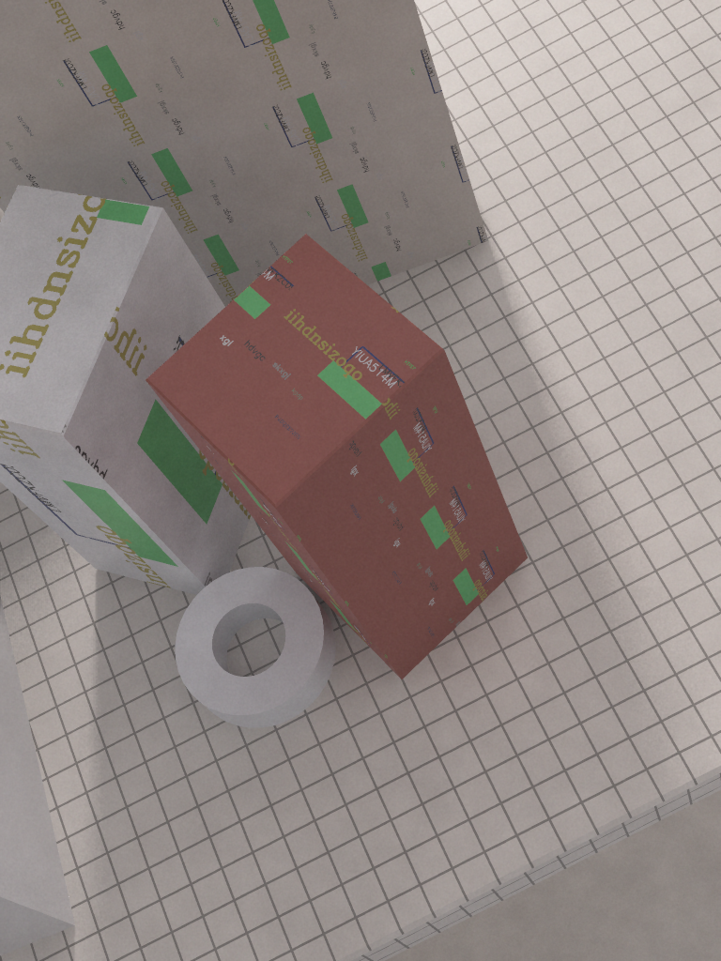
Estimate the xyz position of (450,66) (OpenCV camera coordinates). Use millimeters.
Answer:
(44, -205, 757)

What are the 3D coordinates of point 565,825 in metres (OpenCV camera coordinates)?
(0.079, 0.133, 0.589)

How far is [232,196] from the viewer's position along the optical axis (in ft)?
2.086

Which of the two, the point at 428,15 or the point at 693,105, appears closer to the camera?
the point at 693,105

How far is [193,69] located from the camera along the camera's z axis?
1.865ft

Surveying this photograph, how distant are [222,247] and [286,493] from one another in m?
0.220

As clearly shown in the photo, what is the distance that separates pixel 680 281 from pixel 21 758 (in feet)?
1.149

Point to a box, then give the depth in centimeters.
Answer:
[348, 450], 48.1 centimeters

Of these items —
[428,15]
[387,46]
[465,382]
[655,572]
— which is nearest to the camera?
[387,46]

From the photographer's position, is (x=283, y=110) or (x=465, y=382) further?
(x=465, y=382)

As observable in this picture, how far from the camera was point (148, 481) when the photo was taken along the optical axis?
58.5cm

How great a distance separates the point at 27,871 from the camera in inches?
23.46

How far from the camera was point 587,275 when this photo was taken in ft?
2.258

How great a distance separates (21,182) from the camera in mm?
597

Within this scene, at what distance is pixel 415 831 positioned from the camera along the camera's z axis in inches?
23.73

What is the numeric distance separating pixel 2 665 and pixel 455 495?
0.229m

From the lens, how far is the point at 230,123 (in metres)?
0.598

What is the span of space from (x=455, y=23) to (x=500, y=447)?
239 mm
